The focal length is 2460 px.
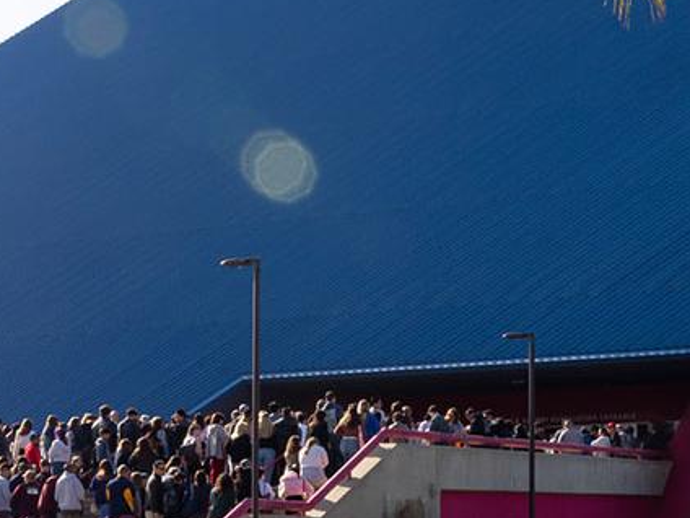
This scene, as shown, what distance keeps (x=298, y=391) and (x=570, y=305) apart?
6.62 metres

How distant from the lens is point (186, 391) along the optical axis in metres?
42.4

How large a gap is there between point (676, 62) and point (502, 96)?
12.2 ft

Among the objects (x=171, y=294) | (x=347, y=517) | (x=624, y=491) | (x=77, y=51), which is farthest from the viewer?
(x=77, y=51)

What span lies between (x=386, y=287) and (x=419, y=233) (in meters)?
1.45

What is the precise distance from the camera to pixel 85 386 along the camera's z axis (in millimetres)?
44106

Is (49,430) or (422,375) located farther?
(422,375)

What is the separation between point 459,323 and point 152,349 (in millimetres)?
6563

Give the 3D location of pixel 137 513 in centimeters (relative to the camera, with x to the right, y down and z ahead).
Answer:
(-266, 328, 3178)

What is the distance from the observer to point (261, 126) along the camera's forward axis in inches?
1948

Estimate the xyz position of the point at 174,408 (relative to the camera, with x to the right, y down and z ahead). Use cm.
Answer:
(-288, 253, 4203)

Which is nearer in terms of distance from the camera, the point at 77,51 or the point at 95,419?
the point at 95,419

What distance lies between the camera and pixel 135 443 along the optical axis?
110 ft

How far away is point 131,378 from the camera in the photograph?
4381 centimetres

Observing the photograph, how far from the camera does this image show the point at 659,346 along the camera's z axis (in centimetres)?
3777

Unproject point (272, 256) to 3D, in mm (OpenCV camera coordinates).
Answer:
(-1322, -42, 45531)

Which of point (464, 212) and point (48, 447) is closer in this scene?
point (48, 447)

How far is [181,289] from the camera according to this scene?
4583 cm

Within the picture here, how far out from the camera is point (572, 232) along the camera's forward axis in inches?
1637

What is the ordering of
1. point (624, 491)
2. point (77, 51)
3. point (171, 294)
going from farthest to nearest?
point (77, 51) → point (171, 294) → point (624, 491)

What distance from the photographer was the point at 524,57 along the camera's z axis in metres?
46.4

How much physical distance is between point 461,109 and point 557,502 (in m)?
11.3

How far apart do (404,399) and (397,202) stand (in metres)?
3.73
